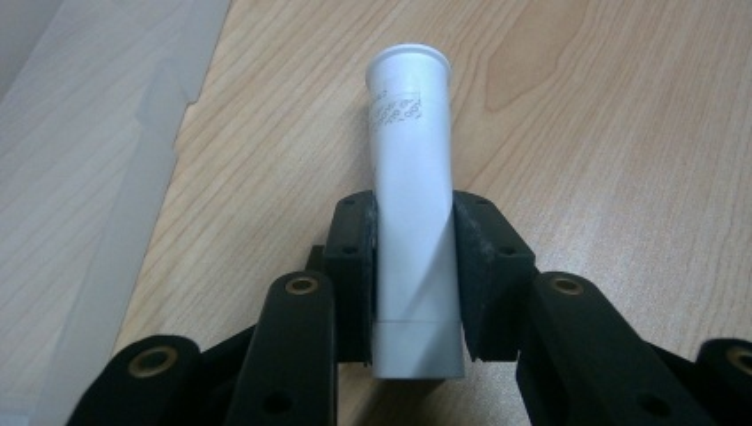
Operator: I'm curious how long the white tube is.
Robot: Around 7.9cm.
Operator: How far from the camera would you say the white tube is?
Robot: Around 8.8cm.
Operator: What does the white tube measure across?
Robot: Around 1.7cm.
